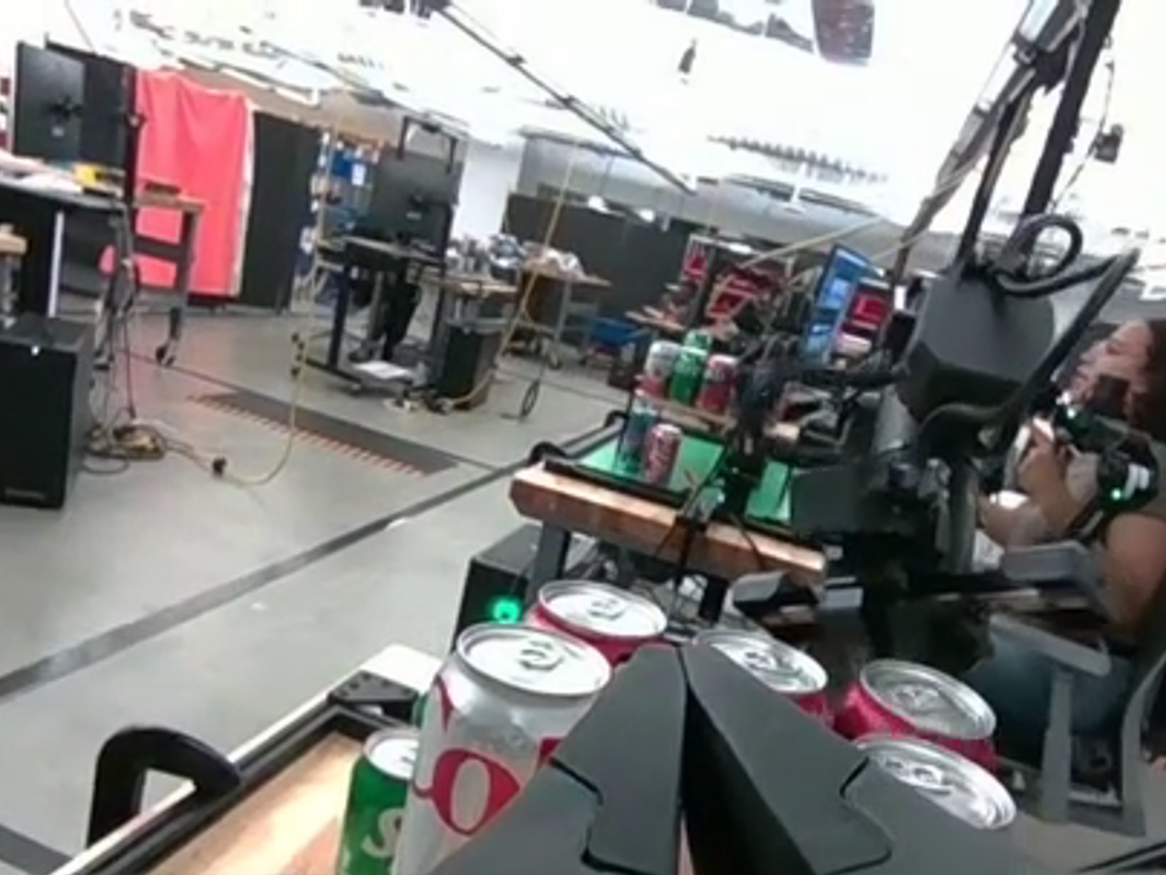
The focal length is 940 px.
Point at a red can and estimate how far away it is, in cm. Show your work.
Pixel: (910, 703)
Edge pixels: (849, 693), (993, 724)
Size in the image = √((993 - 849)² + (724 - 693)²) = 147 px
True size ≈ 5.5 cm
Distance from the camera = focal length × true size / size in the image = 940 × 5.5 / 147 = 35.2 cm
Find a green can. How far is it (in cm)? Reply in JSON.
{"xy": [365, 824], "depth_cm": 54.4}
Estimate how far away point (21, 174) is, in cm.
349.7
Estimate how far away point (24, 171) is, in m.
3.50
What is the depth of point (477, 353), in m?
5.85
